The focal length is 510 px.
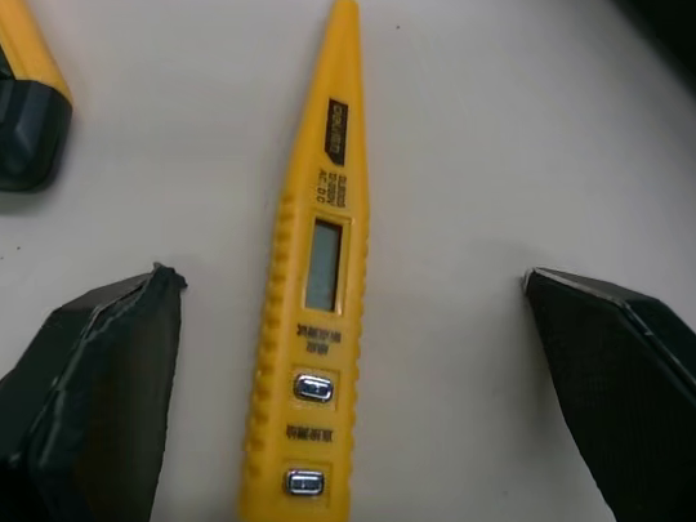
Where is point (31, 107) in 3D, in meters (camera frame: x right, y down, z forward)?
(-0.059, -0.029, 0.092)

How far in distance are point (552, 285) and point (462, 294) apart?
20 millimetres

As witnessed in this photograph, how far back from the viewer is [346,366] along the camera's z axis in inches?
3.35

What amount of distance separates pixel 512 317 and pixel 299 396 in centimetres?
4.9

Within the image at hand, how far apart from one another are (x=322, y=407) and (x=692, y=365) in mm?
51

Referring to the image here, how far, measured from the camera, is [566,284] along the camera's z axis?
0.089 meters

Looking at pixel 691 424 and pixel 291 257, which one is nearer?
pixel 691 424

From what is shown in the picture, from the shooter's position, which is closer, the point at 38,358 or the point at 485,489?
the point at 38,358

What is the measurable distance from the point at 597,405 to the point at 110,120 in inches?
4.23

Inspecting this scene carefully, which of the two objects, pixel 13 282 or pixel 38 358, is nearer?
pixel 38 358

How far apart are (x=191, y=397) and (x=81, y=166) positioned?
53 mm

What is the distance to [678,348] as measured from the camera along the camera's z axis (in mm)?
66

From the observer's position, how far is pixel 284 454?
3.02 inches

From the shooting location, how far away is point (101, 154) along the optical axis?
10.4 cm

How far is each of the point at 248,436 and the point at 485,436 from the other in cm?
4.5

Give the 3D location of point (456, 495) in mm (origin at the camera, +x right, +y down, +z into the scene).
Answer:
(20, 43, 92)

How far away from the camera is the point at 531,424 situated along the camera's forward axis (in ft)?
0.317

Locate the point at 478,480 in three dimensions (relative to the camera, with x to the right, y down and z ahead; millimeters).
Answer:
(24, 40, 93)

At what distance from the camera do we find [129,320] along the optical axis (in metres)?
0.069

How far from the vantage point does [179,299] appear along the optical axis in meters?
0.094

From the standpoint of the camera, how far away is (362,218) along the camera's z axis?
9.5 cm
